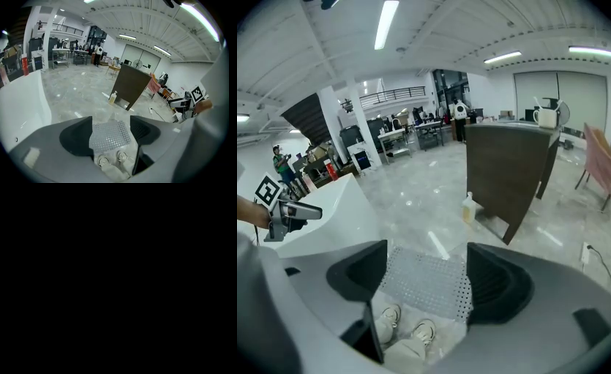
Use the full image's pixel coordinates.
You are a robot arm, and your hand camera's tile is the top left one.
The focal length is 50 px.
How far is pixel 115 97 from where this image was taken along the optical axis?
960 millimetres

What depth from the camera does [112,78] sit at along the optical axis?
92.01 inches

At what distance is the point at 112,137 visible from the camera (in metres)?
0.558

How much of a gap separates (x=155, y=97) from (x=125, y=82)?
2.336 metres

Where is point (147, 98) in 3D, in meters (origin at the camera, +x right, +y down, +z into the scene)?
(1.232, 0.308, 1.766)

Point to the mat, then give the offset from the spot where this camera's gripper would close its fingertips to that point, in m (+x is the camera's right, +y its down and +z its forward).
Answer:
(109,135), offset (-0.058, 0.535, 0.465)

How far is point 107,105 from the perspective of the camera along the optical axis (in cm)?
100.8

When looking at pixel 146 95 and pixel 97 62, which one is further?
pixel 97 62

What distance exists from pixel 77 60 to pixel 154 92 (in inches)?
166.19

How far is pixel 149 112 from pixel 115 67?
2.140 metres

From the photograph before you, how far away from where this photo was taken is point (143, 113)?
3.611 ft

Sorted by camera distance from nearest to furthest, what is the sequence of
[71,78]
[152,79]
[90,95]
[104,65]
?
[90,95] → [71,78] → [152,79] → [104,65]

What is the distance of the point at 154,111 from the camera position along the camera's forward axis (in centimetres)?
127.1

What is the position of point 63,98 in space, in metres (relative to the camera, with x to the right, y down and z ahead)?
(-0.894, 0.146, 0.759)

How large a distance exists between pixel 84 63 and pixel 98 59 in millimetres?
1007

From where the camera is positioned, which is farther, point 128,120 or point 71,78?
point 71,78

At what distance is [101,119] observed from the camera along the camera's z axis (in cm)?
73.4

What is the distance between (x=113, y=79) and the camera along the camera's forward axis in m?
2.250
